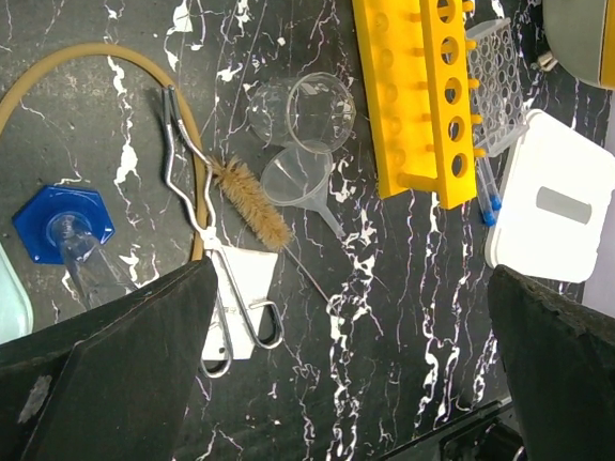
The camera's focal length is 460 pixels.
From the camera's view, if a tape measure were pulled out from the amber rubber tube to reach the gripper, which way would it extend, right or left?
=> Right.
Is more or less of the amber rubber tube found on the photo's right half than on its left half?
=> Less.
